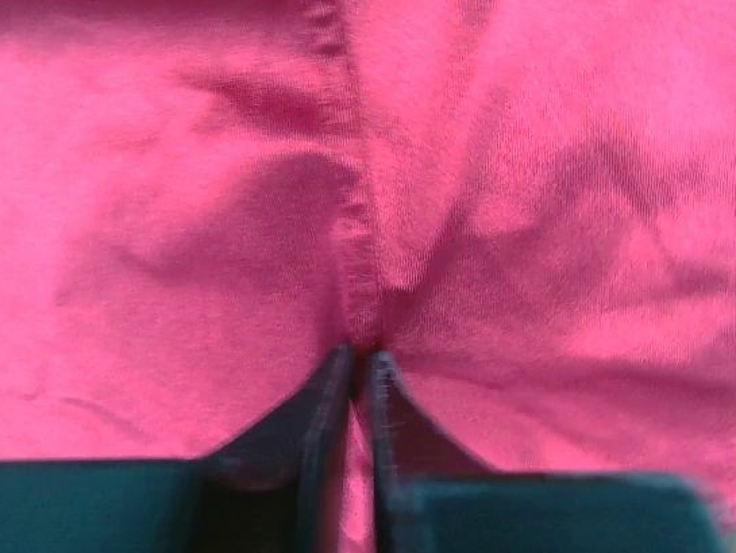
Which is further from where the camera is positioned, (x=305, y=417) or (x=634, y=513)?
(x=305, y=417)

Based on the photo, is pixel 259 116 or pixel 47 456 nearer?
pixel 259 116

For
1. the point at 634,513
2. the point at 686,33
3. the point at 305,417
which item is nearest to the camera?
the point at 634,513

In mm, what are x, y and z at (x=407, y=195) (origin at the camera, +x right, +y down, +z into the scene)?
(10, -21, 138)

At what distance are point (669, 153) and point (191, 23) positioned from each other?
12.3cm

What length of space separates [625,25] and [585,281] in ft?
0.212

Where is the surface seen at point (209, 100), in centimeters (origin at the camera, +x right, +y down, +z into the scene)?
(-4.0, -4.4, 13.4)

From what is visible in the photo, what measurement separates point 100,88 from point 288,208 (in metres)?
0.055

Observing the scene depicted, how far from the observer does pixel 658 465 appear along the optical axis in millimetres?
155

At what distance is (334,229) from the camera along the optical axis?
141mm

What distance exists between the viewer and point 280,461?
0.075 m

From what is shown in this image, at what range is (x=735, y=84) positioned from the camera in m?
0.124

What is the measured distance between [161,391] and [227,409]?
2.0 centimetres

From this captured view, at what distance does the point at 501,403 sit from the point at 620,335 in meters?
0.039

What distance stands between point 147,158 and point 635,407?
0.503 ft

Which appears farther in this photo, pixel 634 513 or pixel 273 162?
pixel 273 162

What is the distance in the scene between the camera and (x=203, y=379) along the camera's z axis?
15.7 cm

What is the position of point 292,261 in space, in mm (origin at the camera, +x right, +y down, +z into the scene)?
(-21, -4, 145)

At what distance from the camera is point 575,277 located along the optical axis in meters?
0.142

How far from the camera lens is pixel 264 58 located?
130 millimetres

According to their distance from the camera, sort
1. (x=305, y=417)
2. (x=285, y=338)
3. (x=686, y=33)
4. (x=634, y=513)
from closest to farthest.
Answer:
(x=634, y=513), (x=305, y=417), (x=686, y=33), (x=285, y=338)

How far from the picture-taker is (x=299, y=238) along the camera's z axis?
0.469 ft

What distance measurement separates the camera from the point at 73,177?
14.2 cm
